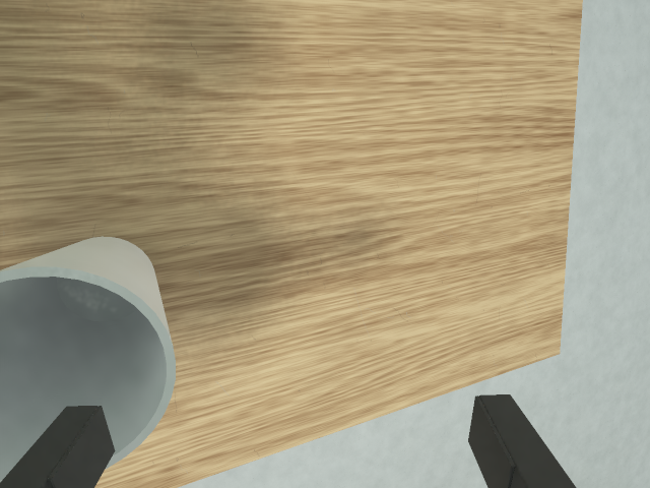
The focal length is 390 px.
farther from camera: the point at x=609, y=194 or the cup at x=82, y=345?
The point at x=609, y=194

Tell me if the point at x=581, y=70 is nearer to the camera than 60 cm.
No

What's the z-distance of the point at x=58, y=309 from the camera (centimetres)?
20.8 cm

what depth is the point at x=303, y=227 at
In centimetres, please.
26.1 cm

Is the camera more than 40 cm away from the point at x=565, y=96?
No

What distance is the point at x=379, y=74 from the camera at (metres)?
0.259 m

